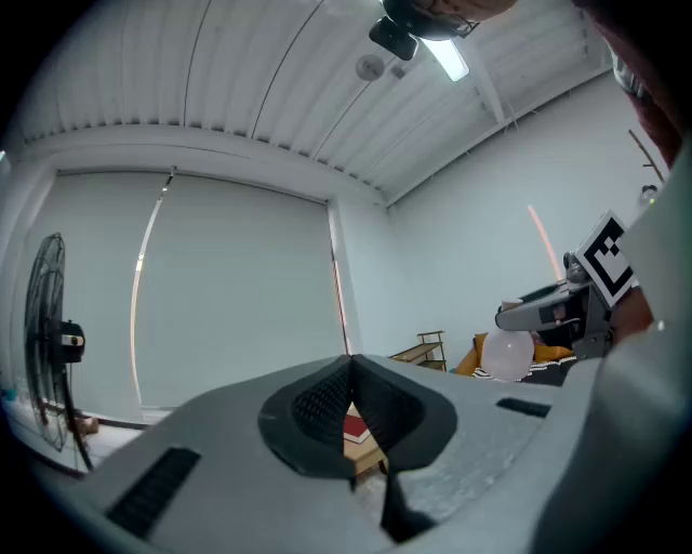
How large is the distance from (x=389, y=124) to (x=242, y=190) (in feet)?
5.716

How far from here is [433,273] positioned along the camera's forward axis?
2018 mm

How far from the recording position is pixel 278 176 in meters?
1.566

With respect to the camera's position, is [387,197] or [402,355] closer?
[402,355]

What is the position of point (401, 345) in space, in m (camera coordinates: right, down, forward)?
(0.622, 0.809, 1.736)

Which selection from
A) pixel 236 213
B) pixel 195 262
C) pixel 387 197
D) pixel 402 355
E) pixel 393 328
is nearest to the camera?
pixel 195 262

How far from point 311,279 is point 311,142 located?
1.545 meters

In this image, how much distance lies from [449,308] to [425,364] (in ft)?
2.411

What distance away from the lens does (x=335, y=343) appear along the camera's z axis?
1501 mm

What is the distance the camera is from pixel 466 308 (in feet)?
5.468

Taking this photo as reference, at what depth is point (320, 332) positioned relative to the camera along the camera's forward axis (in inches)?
57.07

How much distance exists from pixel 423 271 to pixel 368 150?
5.660ft

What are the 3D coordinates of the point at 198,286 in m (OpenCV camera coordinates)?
(-1.097, 0.081, 0.958)

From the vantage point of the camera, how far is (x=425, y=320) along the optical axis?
2.040 metres

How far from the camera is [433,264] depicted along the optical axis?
2.025 metres

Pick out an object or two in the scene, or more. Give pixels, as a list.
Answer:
- container [506, 354]

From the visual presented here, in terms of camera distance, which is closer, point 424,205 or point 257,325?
point 257,325

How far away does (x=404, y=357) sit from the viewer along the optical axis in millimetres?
1393
